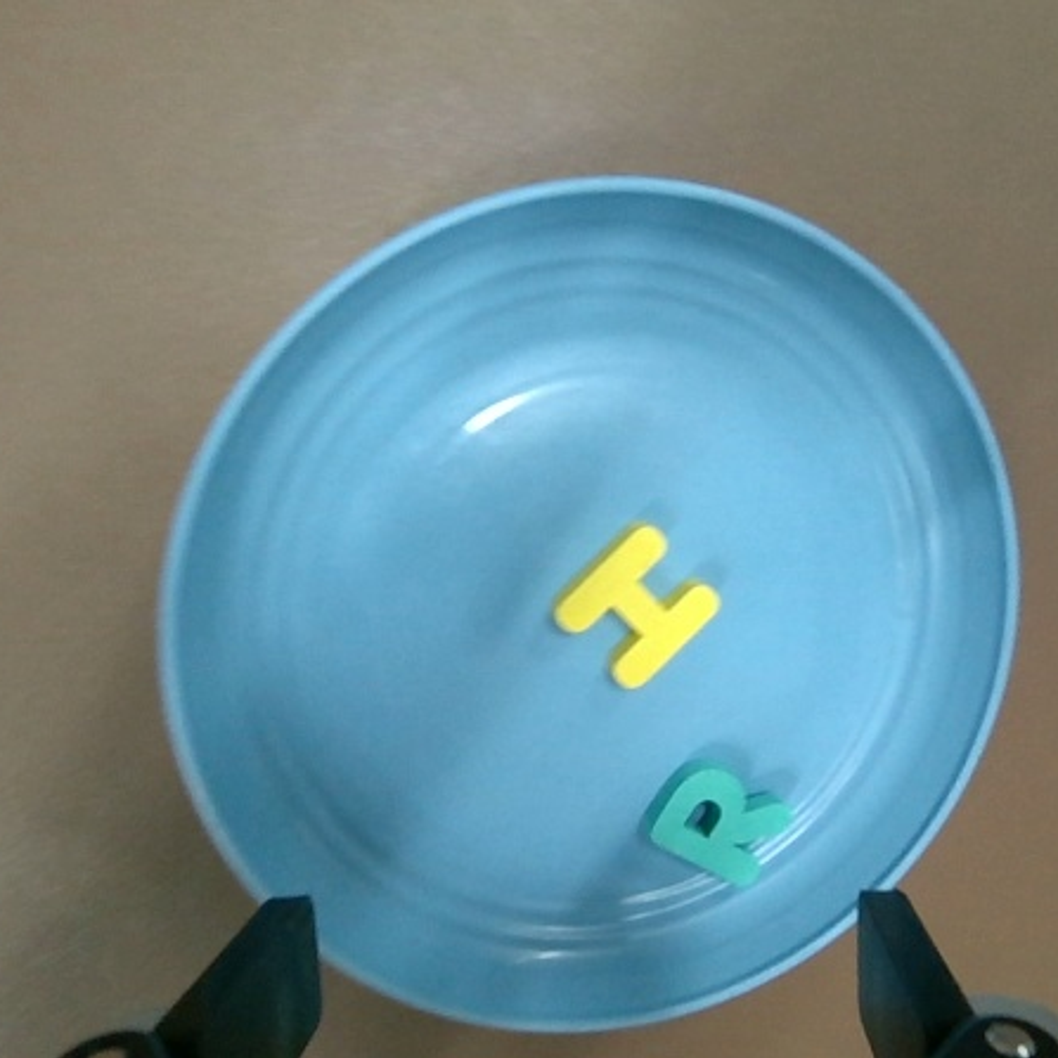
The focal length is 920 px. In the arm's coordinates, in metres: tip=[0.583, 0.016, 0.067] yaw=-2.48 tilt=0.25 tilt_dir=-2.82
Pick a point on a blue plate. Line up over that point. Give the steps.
Blue plate: at (363, 403)
Where the gripper would land: (540, 762)
Gap right in the image: about -0.035 m
Gap up in the image: about 0.088 m
Image right, in the arm's axes = (cos(yaw), sin(yaw)) = (cos(-2.48), sin(-2.48)) = (-0.789, -0.614)
Image up, in the arm's axes = (-sin(yaw), cos(yaw)) = (0.614, -0.789)
Move = gap right * image right + gap up * image up = -0.035 * (-0.789, -0.614) + 0.088 * (0.614, -0.789) = (0.082, -0.048) m
New position = tip + move = (0.583, 0.016) + (0.082, -0.048) = (0.665, -0.032) m
Length of the move = sqrt(0.082^2 + (-0.048)^2) = 0.095 m
Lined up before the move (within 0.02 m)? 0.095 >= 0.02, so no
